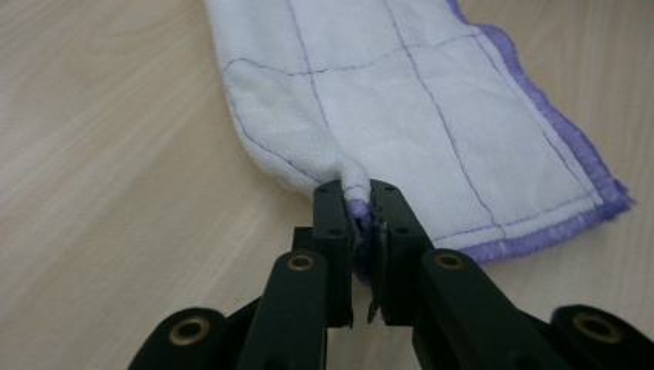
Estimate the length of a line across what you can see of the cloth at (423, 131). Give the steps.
Real span ~ 13.1 cm
Opposite edges: (236, 131), (579, 131)
Span in the image = 579 - 236 = 343 px
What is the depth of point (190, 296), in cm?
11.0
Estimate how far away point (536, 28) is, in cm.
17.8
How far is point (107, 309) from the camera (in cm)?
10.8
